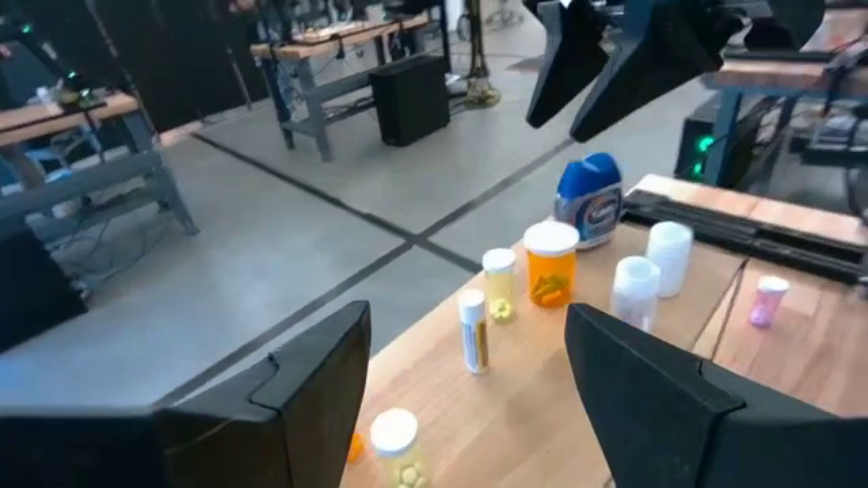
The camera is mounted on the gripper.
camera frame (x right, y down, z forward): where is the small yellow vial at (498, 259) relative to the fingertip point, in millimeters?

41, -9, 257

Measured from the camera, what are the coordinates of the blue bottle along x right, y down, z forward? Please use millimeters.

147, -58, 422

